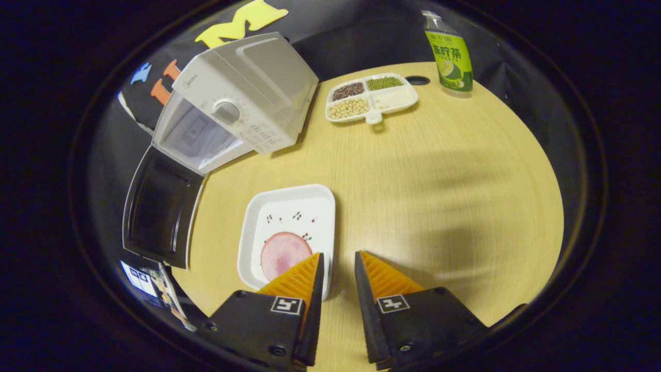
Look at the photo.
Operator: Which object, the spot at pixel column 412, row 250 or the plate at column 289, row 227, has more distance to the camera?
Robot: the plate at column 289, row 227
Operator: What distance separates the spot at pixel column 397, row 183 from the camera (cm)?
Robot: 16.9 centimeters
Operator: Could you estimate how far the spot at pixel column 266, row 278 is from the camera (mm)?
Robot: 176 millimeters
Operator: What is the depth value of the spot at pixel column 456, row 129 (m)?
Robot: 0.157 meters
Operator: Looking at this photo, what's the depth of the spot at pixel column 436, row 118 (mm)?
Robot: 178 millimeters
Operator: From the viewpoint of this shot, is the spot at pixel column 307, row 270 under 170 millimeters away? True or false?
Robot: true
